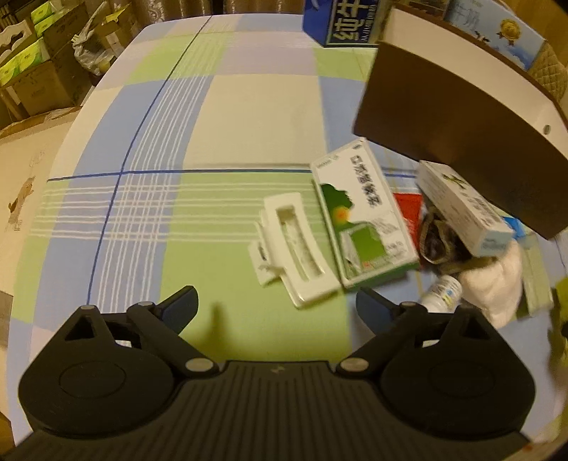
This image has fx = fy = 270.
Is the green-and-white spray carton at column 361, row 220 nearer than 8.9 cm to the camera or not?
No.
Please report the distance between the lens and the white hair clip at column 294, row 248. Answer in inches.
7.7
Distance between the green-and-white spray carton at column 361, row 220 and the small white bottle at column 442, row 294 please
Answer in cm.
9.0
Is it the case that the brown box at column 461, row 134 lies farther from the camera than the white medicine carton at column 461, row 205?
Yes.
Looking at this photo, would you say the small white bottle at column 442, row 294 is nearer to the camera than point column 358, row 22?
Yes.
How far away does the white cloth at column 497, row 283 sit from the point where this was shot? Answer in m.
0.155
